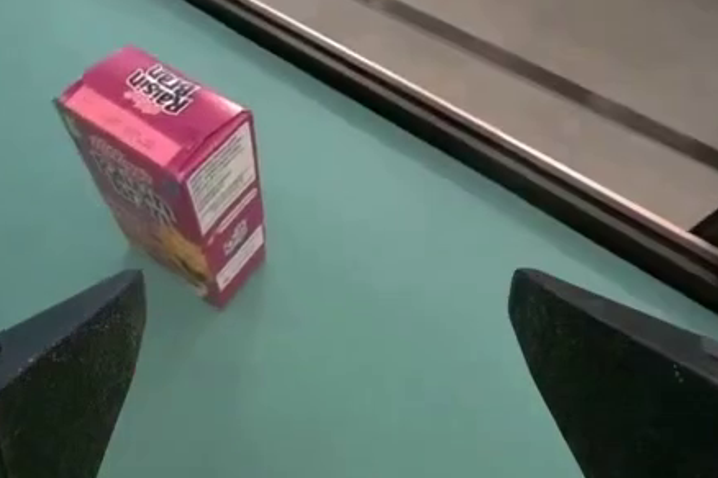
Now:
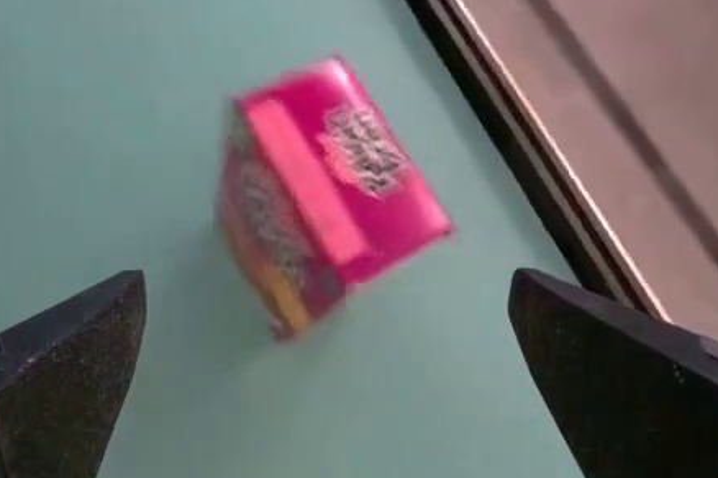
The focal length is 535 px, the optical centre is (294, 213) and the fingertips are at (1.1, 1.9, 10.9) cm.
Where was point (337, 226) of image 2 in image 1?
[157, 143]
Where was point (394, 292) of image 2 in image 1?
[299, 228]
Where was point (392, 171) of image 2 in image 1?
[188, 95]
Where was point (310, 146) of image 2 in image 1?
[119, 103]
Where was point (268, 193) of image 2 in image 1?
[111, 157]
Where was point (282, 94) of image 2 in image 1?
[87, 81]
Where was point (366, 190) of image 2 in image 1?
[170, 112]
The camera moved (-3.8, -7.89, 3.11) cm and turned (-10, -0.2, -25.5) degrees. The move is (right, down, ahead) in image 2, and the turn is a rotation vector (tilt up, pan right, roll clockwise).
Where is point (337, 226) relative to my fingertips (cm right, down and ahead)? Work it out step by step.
In image 1: (157, 143)
Lens distortion: small
With the camera's turn undone = (157, 143) rotated by (10, 0.2, 25.5) degrees = (219, -7)
Parallax in y = -7 - 226 = -233 px
Pixels from centre = -7 - 213 = -220 px
Depth = (focal length * move down - pixels from centre * move ahead) / parallax = (535 * (-7.89) - (-220) * 3.11) / (-233) = (-4221.15 - (-684.2)) / (-233) = -3536.95 / (-233) = 15.2 cm
Right of the camera = (x - centre x) * depth / focal length = (337 - 294) * 15.2 / 535 = 1.2 cm
Down from the camera = (y - centre y) * depth / focal length = (226 - 213) * 15.2 / 535 = 0.4 cm
Offset = (right, down, depth) - fingertips = (1.2, 0.4, 15.2) - (1.1, 1.9, 10.9) = (0.1, -1.5, 4.3) cm
Between the fingers? no
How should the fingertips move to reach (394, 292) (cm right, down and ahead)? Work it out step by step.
In image 1: (299, 228)
Lens distortion: small
With the camera's turn undone = (299, 228) rotated by (10, 0.2, 25.5) degrees = (314, 138)
Parallax in y = 138 - 292 = -154 px
Pixels from centre = 138 - 213 = -75 px
Depth = (focal length * move down - pixels from centre * move ahead) / parallax = (535 * (-7.89) - (-75) * 3.11) / (-154) = (-4221.15 - (-233.25)) / (-154) = -3987.9 / (-154) = 25.9 cm
Right of the camera = (x - centre x) * depth / focal length = (394 - 294) * 25.9 / 535 = 4.8 cm
Down from the camera = (y - centre y) * depth / focal length = (292 - 213) * 25.9 / 535 = 3.8 cm
Offset = (right, down, depth) - fingertips = (4.8, 3.8, 25.9) - (1.1, 1.9, 10.9) = (3.7, 1.9, 15.0) cm
Between the fingers? no
